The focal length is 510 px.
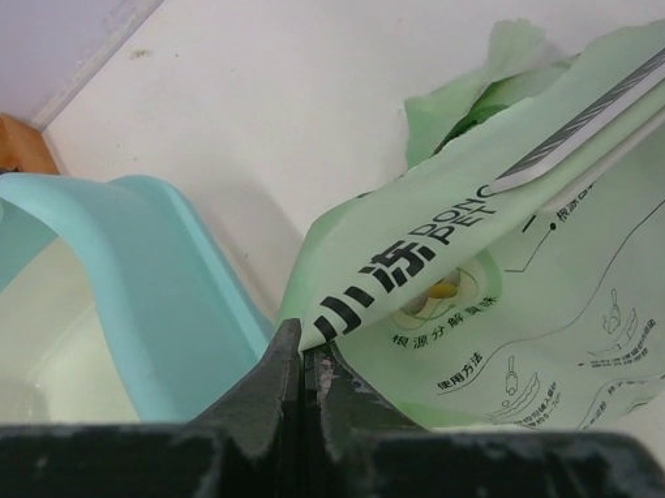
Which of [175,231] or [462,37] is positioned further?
[462,37]

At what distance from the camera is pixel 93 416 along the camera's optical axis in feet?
1.413

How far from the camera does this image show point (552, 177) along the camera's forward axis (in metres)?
0.137

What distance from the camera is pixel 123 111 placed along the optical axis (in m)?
0.528

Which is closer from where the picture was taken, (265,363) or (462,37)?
(265,363)

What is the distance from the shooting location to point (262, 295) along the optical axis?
15.41 inches

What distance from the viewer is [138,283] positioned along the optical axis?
0.837 feet

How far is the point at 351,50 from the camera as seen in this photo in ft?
1.366

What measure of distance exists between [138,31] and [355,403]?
1.882 feet

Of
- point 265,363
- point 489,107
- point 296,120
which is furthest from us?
point 296,120

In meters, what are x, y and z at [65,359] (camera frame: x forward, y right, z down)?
(0.458, -0.248, 0.103)

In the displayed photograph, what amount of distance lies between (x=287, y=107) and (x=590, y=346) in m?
0.324

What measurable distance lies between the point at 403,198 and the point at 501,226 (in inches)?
1.18

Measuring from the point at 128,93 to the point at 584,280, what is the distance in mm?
502

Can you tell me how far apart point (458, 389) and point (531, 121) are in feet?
0.287

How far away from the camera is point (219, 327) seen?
0.270 metres

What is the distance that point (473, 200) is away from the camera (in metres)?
0.139

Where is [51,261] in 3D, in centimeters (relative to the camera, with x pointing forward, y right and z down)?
(39.3, -22.3, 1.0)

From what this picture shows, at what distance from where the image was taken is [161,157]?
1.591 ft

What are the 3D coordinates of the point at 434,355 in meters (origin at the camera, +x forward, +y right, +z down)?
(0.162, 0.032, 0.034)

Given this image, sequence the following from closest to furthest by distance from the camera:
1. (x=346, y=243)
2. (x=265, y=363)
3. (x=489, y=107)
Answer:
(x=265, y=363) < (x=346, y=243) < (x=489, y=107)

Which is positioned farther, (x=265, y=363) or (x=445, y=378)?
(x=445, y=378)

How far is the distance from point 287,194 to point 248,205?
3.8cm
